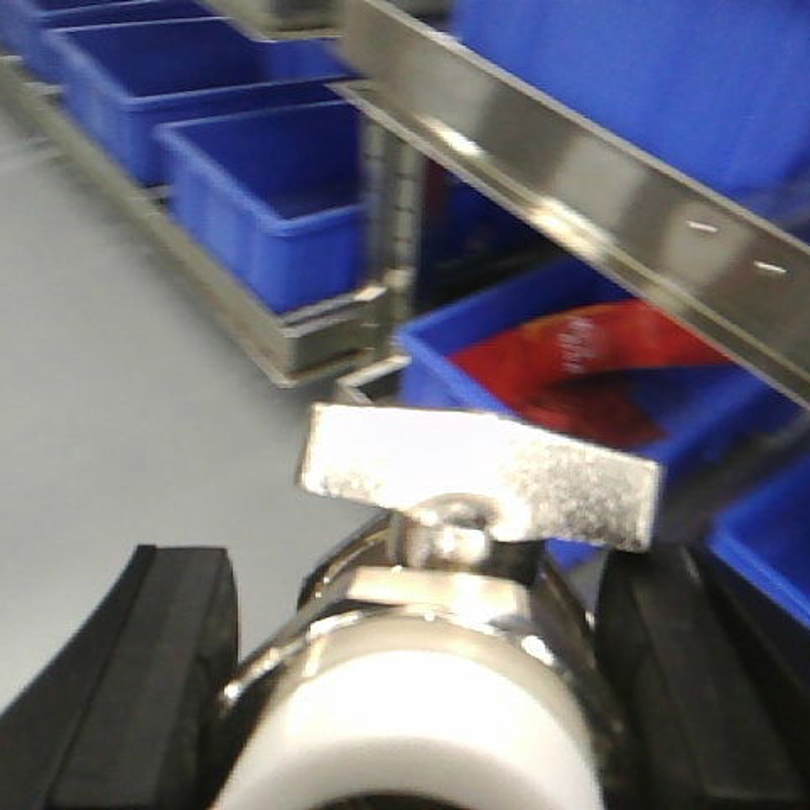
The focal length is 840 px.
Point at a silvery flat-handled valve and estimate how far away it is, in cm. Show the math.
Position in the image: (502, 480)
Edge pixels: (299, 469), (658, 489)
Size in the image = sqrt((658 - 299)^2 + (489 - 469)^2) = 360 px
True size ≈ 4.8 cm
Distance = focal length * true size / size in the image = 840 * 4.8 / 360 = 11.2 cm
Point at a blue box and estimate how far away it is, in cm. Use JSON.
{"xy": [265, 181], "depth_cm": 153.0}
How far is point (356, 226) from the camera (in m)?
1.274
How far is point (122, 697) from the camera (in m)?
0.087
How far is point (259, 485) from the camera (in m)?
1.470
